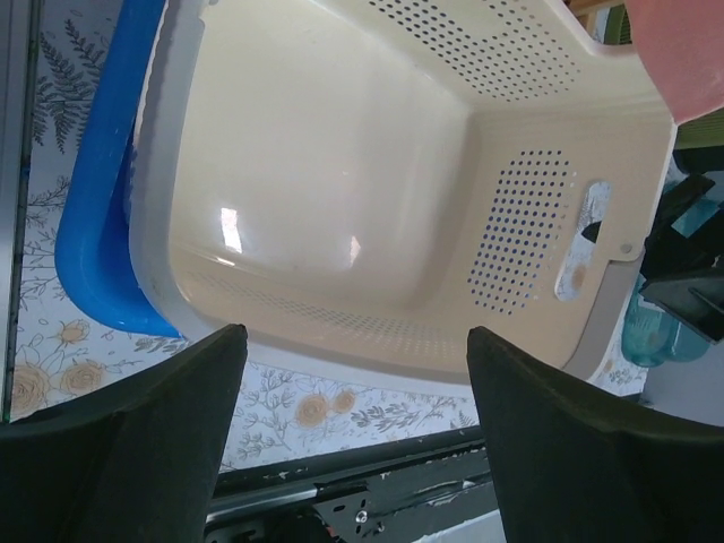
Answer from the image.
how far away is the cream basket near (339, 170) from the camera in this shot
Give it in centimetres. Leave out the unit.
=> 41.1
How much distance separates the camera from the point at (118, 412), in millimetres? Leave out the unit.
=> 76
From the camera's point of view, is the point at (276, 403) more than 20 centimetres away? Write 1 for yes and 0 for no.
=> 1
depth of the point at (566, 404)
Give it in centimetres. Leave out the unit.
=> 8.2
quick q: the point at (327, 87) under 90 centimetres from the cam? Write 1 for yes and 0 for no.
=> 1
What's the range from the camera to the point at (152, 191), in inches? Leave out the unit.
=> 6.2
